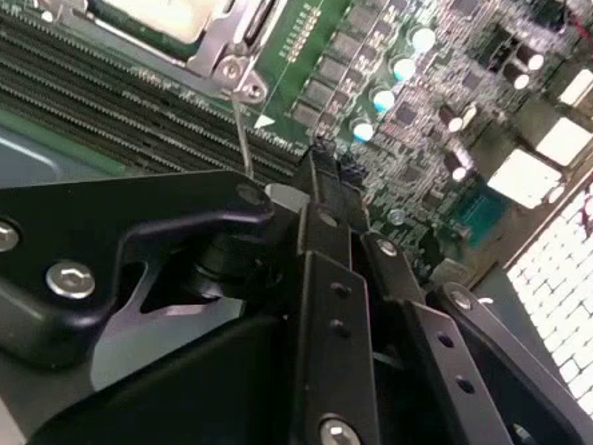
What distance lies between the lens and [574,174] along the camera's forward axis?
0.196m

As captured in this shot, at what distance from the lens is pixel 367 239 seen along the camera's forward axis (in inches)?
4.86

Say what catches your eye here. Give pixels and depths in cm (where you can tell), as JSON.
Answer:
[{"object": "cpu cover", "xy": [250, 22], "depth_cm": 19.0}, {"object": "thin metal lever", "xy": [241, 130]}]

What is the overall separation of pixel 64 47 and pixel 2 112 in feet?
0.133

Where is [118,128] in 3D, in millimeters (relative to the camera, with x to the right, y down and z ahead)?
(-73, -38, 215)

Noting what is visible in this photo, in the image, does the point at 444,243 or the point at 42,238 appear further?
the point at 444,243

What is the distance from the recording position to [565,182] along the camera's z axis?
7.79 inches

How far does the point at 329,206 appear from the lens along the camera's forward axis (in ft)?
0.419

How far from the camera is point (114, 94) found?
20.8cm

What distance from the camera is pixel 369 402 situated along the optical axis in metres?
0.071

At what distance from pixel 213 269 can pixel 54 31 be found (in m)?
0.141

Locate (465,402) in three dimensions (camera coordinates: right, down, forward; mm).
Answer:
(25, 27, 79)

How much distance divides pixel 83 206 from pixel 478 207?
183 mm

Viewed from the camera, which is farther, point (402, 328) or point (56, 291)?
point (402, 328)

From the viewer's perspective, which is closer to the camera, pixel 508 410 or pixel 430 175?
pixel 508 410

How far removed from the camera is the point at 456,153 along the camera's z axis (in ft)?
0.731

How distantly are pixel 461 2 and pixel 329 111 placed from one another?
0.204 ft

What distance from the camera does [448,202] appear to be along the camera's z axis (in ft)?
0.773
